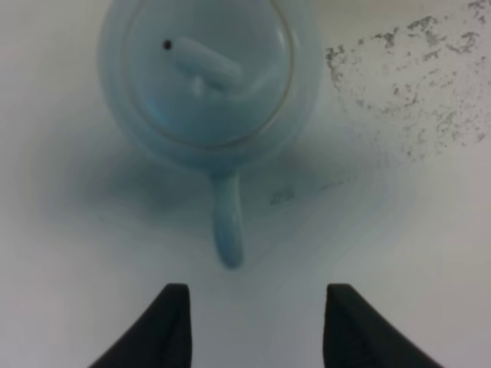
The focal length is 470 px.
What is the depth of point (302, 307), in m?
0.23
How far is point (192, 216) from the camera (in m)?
0.22
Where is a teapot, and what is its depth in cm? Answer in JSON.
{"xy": [210, 82], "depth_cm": 19.8}
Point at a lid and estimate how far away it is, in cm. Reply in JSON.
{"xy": [207, 65], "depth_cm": 19.6}
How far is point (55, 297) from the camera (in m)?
0.23
